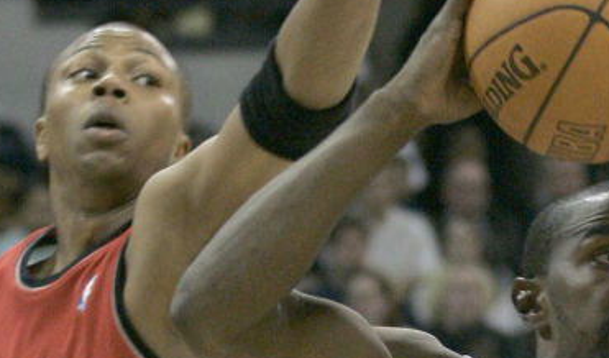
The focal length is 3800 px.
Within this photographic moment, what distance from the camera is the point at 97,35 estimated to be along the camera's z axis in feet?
29.4

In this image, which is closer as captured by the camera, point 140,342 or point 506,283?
point 140,342

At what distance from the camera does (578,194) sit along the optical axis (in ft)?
26.8

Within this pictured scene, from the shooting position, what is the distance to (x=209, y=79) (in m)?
23.7

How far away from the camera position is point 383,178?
67.2ft

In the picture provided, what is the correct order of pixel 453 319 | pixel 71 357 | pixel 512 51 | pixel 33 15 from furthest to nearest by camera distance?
pixel 33 15 > pixel 453 319 > pixel 71 357 > pixel 512 51

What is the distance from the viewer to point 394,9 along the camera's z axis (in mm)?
26507

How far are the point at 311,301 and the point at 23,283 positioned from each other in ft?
5.05

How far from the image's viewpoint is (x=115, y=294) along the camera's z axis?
8.04 m

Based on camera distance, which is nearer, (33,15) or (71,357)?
(71,357)

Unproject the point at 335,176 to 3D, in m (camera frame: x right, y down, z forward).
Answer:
(0.06, 0.00, 6.83)

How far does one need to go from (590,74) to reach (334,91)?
0.58 meters

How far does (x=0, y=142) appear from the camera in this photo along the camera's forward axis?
20956 mm

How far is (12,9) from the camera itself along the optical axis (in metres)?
23.3

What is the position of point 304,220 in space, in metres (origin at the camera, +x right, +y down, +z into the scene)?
(0.00, 0.08, 6.86)

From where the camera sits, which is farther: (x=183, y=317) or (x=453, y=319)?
(x=453, y=319)

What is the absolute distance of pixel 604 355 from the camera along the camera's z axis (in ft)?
24.7

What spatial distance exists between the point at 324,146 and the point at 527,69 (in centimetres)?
40

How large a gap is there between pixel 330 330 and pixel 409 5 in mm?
19200

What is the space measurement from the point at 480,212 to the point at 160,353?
522 inches

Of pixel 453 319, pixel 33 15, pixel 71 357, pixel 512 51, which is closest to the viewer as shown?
pixel 512 51

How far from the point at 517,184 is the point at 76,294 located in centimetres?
1433

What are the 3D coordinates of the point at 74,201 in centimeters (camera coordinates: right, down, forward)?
(-53, 5, 884)
